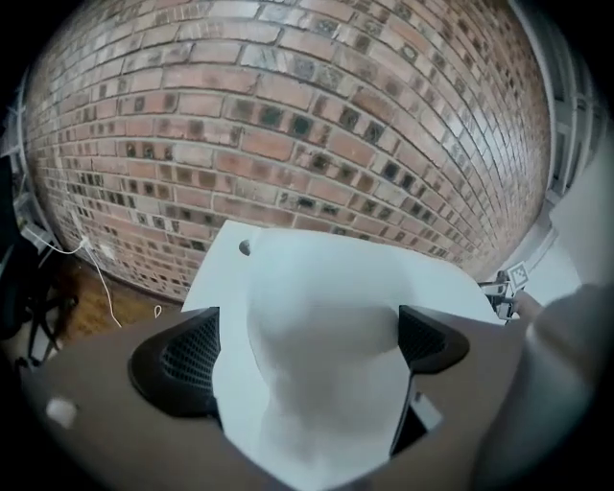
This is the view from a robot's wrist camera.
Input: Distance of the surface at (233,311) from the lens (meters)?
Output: 0.226 m.
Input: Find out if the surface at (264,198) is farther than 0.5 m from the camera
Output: No.
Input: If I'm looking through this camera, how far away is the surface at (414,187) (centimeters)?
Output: 38.0 cm.
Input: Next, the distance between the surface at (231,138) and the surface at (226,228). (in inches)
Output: 8.9 in.
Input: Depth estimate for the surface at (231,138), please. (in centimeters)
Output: 25.6 cm.
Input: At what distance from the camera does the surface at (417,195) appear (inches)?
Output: 15.7 in.
